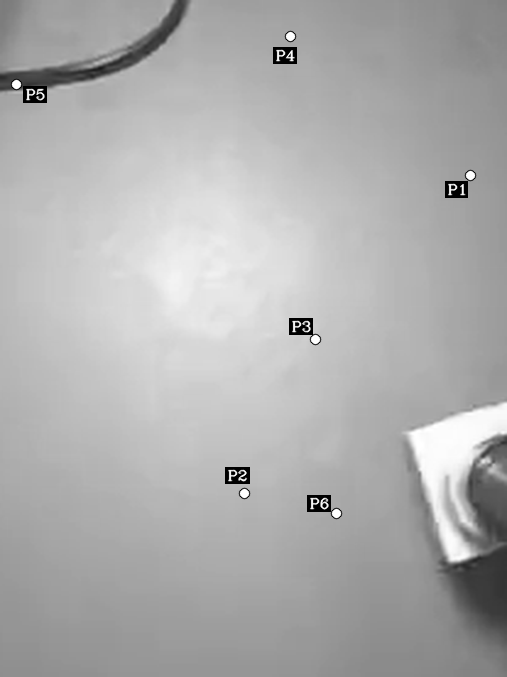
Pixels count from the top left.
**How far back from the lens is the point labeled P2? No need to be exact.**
29 cm.

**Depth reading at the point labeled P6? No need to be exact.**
29 cm.

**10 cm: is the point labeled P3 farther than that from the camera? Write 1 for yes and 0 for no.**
1

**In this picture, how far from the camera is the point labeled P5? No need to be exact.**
31 cm.

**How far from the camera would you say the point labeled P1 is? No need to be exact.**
30 cm.

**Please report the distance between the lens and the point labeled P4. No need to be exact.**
31 cm.

